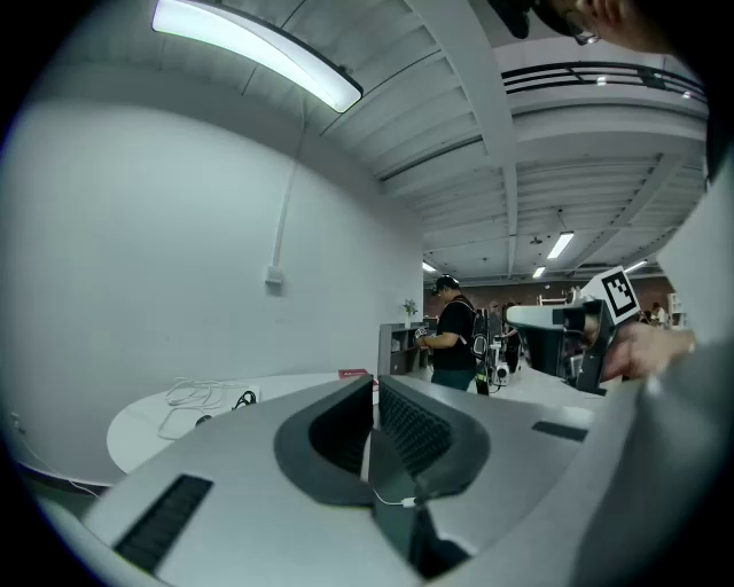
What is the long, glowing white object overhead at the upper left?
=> A ceiling light
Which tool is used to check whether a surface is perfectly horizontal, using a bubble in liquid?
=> A spirit level
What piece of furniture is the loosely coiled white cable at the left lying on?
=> A white table
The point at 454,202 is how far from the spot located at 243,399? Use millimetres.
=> Close to 2734 millimetres.
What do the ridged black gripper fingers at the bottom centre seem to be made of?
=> They seem to be made of rubber or soft plastic.
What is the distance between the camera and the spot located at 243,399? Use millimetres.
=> It's about 459 millimetres away.
